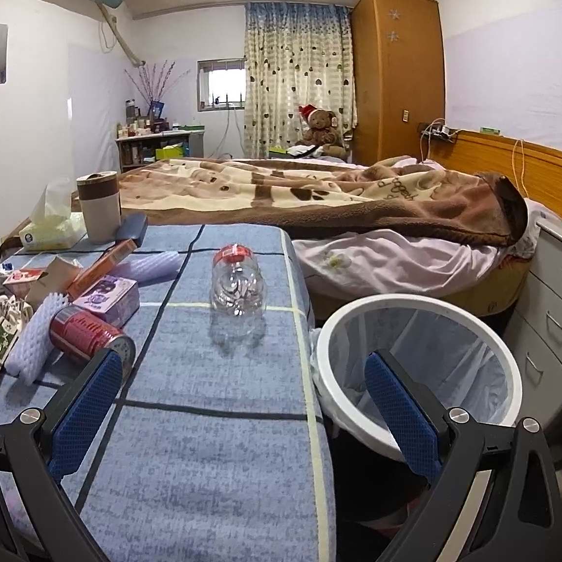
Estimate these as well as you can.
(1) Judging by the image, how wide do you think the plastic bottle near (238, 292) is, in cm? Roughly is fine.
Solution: 6 cm
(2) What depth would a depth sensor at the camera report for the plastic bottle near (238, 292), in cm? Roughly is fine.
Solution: 30 cm
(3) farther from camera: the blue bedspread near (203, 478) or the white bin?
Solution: the white bin
